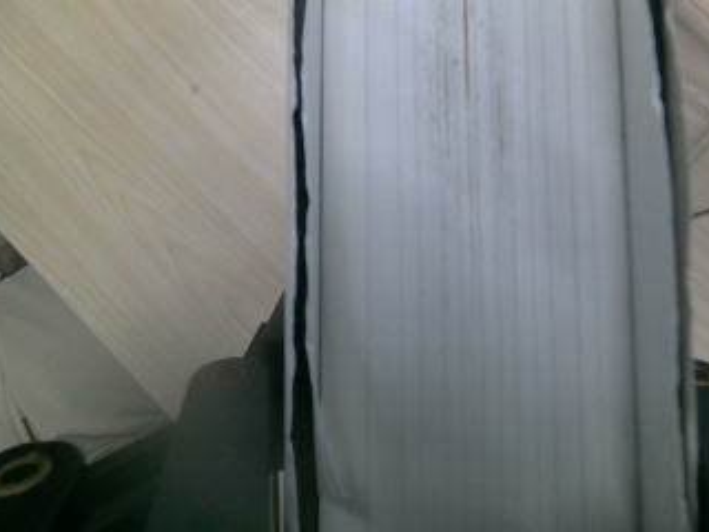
is the spot at 85,94 further away than 20 centimetres from cam -> Yes
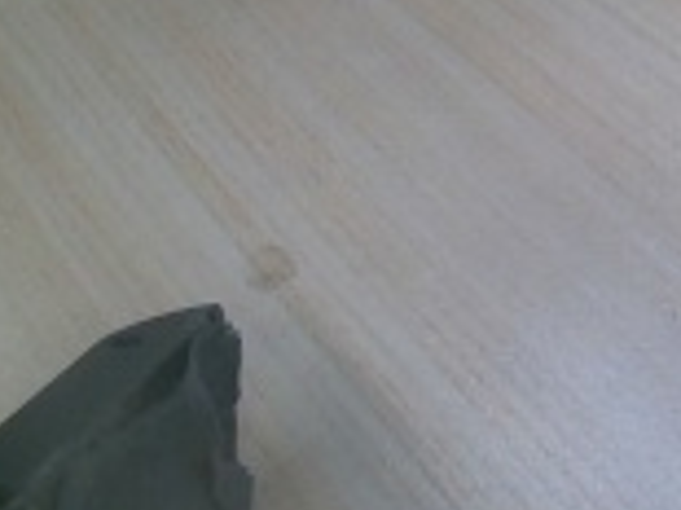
is the spot at 322,279 further away than 30 centimetres from cam -> No
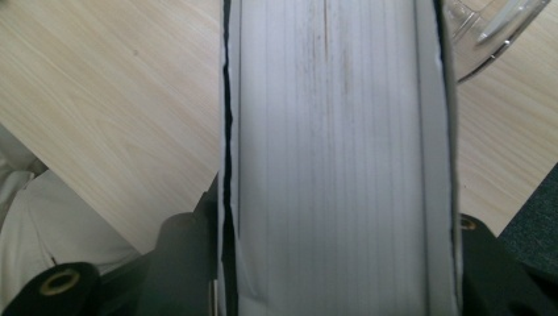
is the spot at 479,133 further away than 38 centimetres from cam -> No
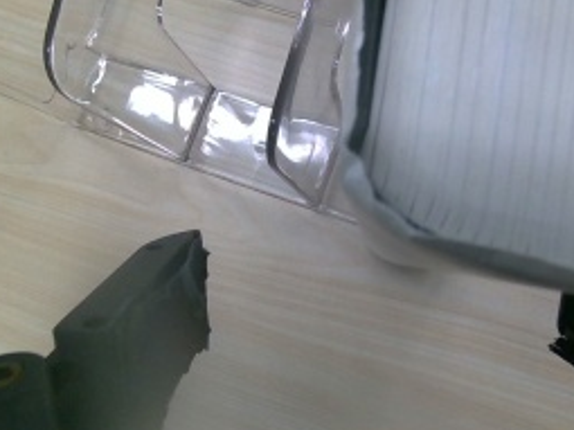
is the spot at 201,361 further away than 10 centimetres from cam -> Yes
